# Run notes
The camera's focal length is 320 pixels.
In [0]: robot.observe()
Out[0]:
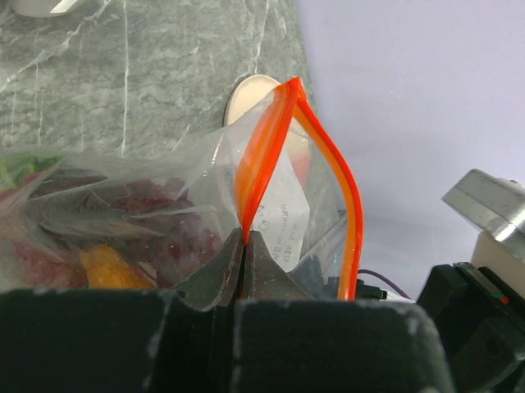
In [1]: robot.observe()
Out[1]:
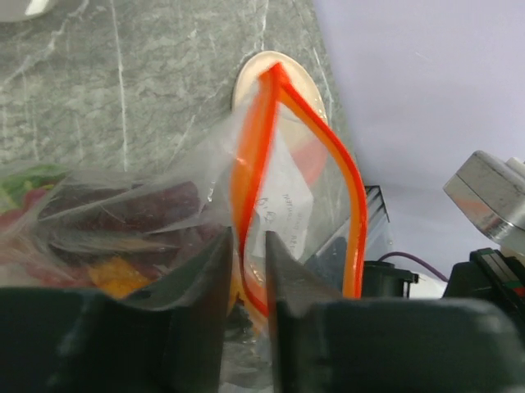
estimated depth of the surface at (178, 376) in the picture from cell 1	60 millimetres
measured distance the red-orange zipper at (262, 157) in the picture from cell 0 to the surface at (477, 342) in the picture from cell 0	141 millimetres
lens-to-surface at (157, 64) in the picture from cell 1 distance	343 millimetres
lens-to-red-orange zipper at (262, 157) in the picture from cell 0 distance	142 millimetres
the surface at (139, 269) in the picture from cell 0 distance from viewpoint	249 millimetres
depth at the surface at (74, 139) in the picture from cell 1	282 millimetres
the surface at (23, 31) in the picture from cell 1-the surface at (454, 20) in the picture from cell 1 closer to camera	the surface at (23, 31) in the picture from cell 1
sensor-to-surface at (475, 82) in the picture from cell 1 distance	515 millimetres
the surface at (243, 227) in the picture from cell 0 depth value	138 millimetres
